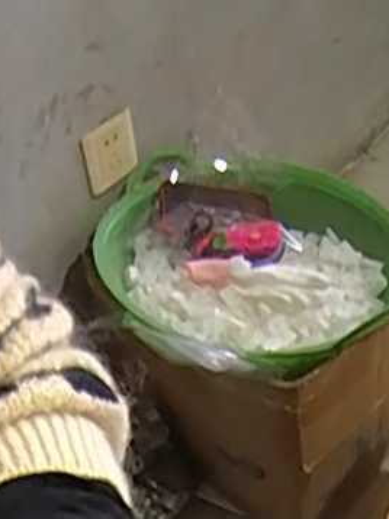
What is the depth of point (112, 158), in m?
1.061
